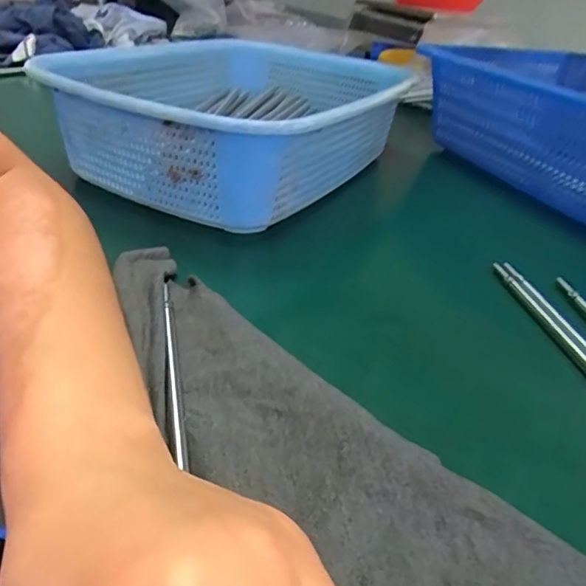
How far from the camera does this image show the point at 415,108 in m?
0.761

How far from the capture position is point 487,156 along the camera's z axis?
0.573 meters

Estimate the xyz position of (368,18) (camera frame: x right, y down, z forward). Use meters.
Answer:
(0.133, -0.482, 0.937)

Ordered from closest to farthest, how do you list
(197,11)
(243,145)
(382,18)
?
(243,145)
(382,18)
(197,11)

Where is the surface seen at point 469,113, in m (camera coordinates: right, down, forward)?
(0.182, -0.186, 0.552)

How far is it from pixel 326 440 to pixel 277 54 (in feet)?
1.597

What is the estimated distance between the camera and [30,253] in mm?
228

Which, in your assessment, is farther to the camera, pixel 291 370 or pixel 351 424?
pixel 291 370

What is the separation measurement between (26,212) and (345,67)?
0.418 meters

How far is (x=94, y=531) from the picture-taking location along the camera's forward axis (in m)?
0.131

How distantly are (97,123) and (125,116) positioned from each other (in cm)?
3.3

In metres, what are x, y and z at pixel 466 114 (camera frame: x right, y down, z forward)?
(0.181, -0.186, 0.556)

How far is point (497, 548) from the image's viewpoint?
0.192 m

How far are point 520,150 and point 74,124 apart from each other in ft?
1.345

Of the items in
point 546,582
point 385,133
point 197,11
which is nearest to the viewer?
point 546,582

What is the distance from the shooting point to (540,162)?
0.514 meters

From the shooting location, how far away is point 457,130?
0.590 metres

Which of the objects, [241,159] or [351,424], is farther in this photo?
[241,159]

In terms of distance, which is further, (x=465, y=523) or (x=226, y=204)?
(x=226, y=204)

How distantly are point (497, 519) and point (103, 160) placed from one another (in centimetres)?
34.9

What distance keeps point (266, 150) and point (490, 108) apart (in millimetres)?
286

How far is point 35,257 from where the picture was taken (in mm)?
227

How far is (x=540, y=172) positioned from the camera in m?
0.521
